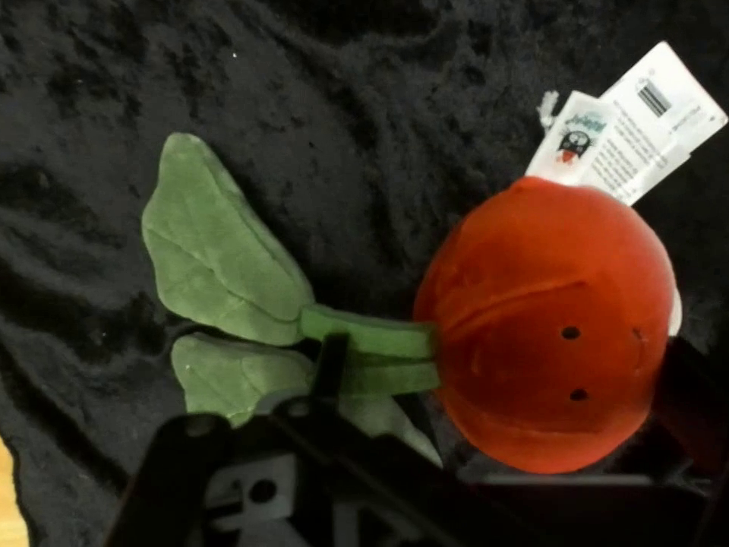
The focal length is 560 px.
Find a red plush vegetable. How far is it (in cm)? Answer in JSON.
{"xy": [547, 291], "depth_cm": 13.7}
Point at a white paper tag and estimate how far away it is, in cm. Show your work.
Position in the image: (567, 150)
Edge pixels: (548, 130), (597, 154)
Apparent span = sqrt((597 - 548)^2 + (154 - 130)^2) = 55 px
Actual span: about 1.7 cm
Depth = focal length * actual span / apparent span = 560 * 1.7 / 55 = 17.3 cm
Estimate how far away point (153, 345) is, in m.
0.220
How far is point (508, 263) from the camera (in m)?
0.144
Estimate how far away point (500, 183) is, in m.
0.184
